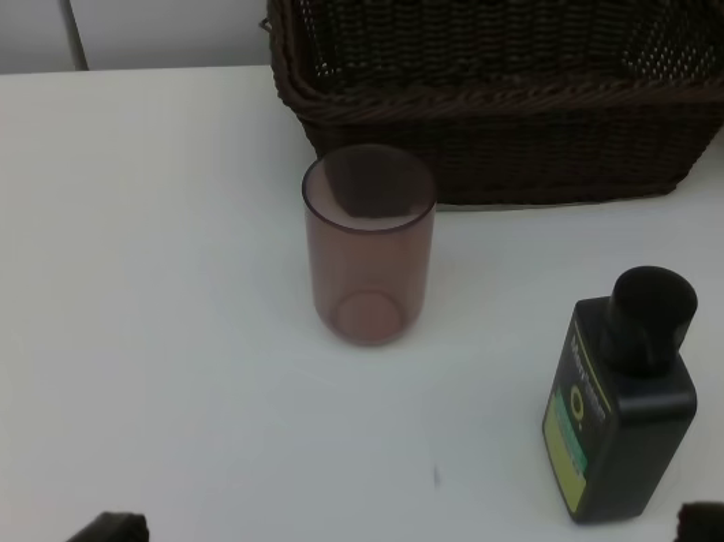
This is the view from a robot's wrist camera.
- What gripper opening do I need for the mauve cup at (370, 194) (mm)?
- Close to 64 mm.
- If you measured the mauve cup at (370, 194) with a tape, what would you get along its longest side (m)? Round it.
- Around 0.11 m, longest side.
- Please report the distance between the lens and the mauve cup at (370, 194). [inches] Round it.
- Roughly 17 in.
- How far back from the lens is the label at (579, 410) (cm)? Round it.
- The label at (579, 410) sits about 37 cm away.
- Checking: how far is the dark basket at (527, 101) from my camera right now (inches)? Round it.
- The camera is 18 in from the dark basket at (527, 101).
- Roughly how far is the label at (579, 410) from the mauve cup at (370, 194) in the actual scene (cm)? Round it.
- 16 cm
